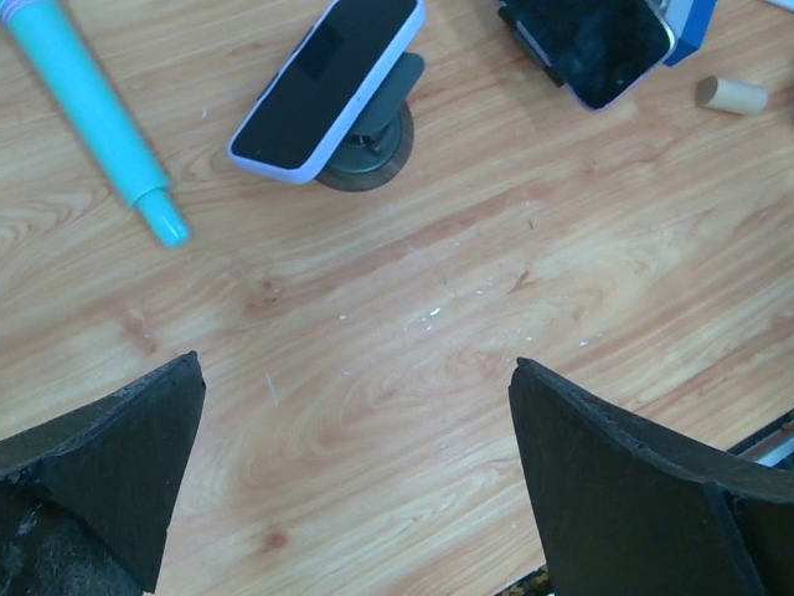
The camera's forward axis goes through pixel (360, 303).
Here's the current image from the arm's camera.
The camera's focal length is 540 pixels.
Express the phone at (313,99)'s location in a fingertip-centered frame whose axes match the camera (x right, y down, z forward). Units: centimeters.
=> (-2.8, -14.4, 18.3)
